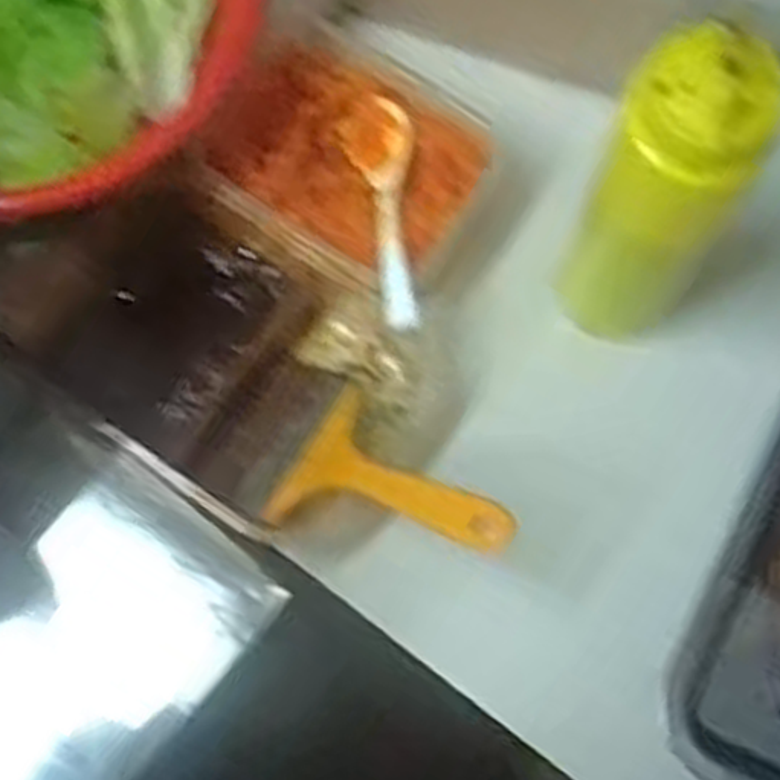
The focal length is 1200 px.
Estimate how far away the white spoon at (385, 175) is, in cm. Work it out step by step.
Edge pixels: (382, 94), (390, 331)
Real size across the line of sight ≈ 12.9 cm
Size in the image = √((390 - 382)² + (331 - 94)²) = 237 px
Distance = focal length × real size / size in the image = 1200 × 12.9 / 237 = 65.3 cm
